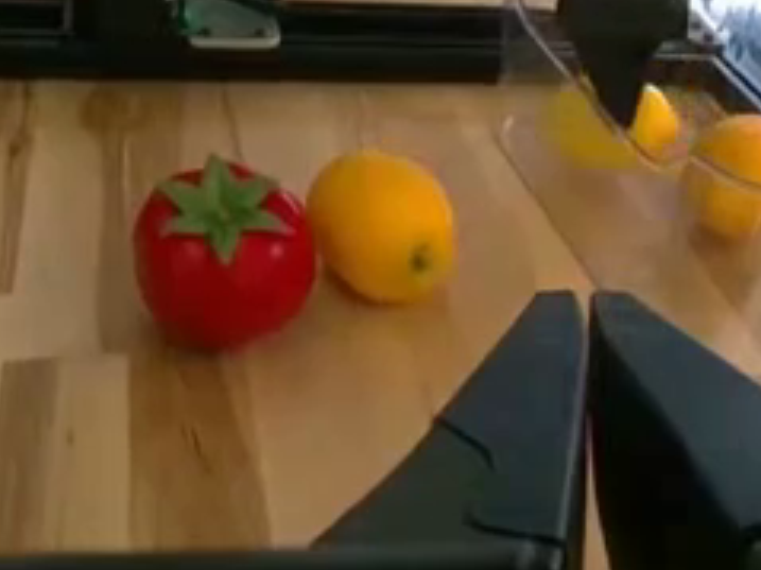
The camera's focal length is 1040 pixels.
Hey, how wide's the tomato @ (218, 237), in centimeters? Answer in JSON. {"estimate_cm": 6.5}
